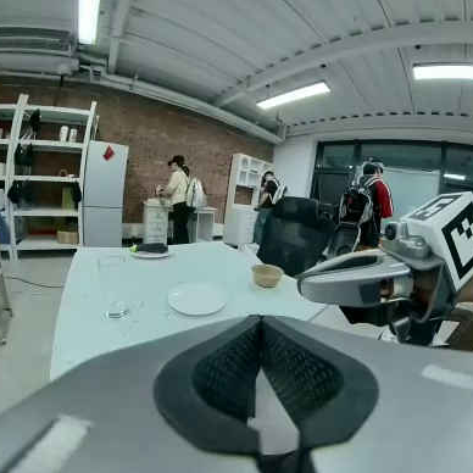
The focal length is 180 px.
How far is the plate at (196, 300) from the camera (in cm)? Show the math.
Actual size ≈ 15.2 cm
Opposite edges: (168, 299), (226, 299)
Apparent size = 226 − 168 = 58 px
Depth = focal length × actual size ÷ apparent size = 180 × 15.2 ÷ 58 = 47.2 cm
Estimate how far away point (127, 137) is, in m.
2.413
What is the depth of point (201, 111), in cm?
289.1
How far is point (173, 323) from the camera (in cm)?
35.4
